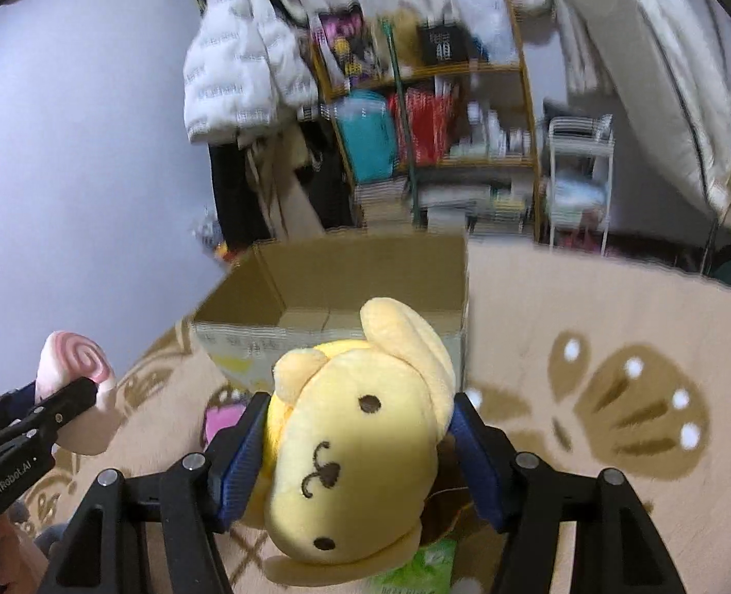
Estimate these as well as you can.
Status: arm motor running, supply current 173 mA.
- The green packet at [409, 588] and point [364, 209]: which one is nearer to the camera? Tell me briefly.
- The green packet at [409, 588] is in front.
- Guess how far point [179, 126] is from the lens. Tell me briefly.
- It's roughly 1.024 metres from the lens.
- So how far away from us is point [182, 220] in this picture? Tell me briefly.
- Depth: 1.131 metres.
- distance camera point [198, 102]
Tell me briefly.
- It's about 0.702 metres away.
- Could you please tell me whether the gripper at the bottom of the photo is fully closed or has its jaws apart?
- Open, with its jaws apart.
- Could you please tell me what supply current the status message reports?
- 173 mA
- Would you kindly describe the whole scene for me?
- A pale yellow plush toy with a stitched face is between the dark jaws of a gripper, in front of an open cardboard box on a beige cover with a brown pattern. Part of another black device is visible at the left, next to a pink item with a swirl. In the background are a cluttered shelf unit, a white puffy jacket and other hanging clothes, and a small white rack.
